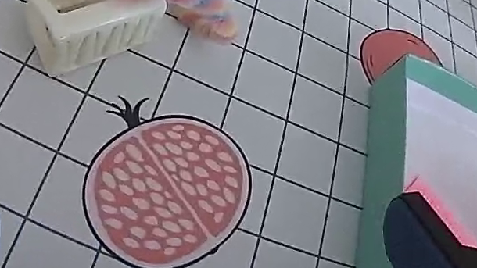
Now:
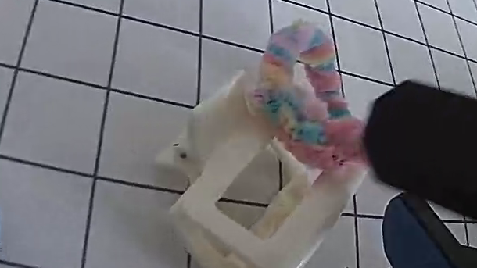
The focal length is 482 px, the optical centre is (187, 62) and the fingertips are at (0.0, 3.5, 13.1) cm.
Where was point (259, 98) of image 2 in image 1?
out of view
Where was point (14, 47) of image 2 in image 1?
out of view
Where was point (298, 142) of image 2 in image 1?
out of view
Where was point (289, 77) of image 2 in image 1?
out of view
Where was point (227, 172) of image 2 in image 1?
out of view
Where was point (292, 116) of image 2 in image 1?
out of view
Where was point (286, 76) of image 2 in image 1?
out of view
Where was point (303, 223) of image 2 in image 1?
[88, 12]
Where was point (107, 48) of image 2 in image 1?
out of view
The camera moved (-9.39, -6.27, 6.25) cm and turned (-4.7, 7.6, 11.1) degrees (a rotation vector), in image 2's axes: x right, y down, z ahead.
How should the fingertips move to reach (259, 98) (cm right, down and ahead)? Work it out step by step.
Same point in image 1: out of view, so can't triangulate
Depth by eye ≈ 12.4 cm
Right of the camera = (x − centre x) × depth / focal length = (259 − 187) × 12.4 / 482 = 1.9 cm
Down from the camera = (y − centre y) × depth / focal length = (98 − 62) × 12.4 / 482 = 0.9 cm
From the fingertips = (right, down, depth) − fingertips = (1.9, 0.9, 12.4) − (0.0, 3.5, 13.1) = (1.9, -2.6, -0.7) cm
Between the fingers? no
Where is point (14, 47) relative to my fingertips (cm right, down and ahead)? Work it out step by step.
Same point in image 1: out of view, so can't triangulate
Depth by eye ≈ 14.6 cm
Right of the camera ≈ -5.5 cm
Down from the camera ≈ -0.5 cm
From the fingertips = (right, down, depth) − fingertips = (-5.5, -0.5, 14.6) − (0.0, 3.5, 13.1) = (-5.5, -4.0, 1.5) cm
Between the fingers? no
